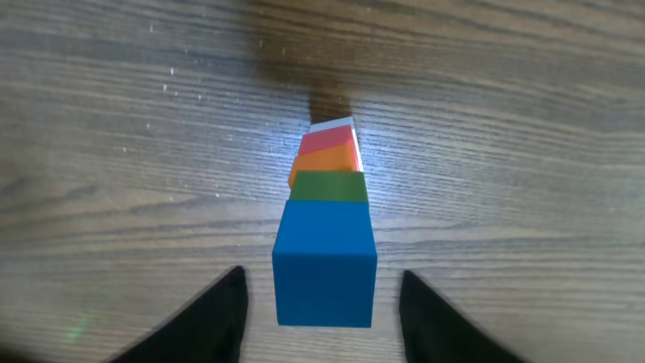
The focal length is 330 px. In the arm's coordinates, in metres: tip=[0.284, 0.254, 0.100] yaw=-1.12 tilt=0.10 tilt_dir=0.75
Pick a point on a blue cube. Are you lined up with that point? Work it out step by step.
Blue cube: pixel (326, 248)
Spot straight below the gripper: (322, 286)
Gap right in the picture: about 0.001 m
Gap up in the picture: about 0.022 m
Picture right, in the arm's axes = (cos(yaw), sin(yaw)) = (cos(-1.12), sin(-1.12)) = (0.436, -0.900)
Picture up, in the arm's axes = (-sin(yaw), cos(yaw)) = (0.900, 0.436)
Move = gap right * picture right + gap up * picture up = 0.001 * (0.436, -0.900) + 0.022 * (0.900, 0.436) = (0.020, 0.009) m
Goal = tip + move = (0.284, 0.254) + (0.020, 0.009) = (0.304, 0.263) m
Length of the move = sqrt(0.020^2 + 0.009^2) = 0.022 m
Lined up (within 0.02 m)? 0.022 >= 0.02, so no
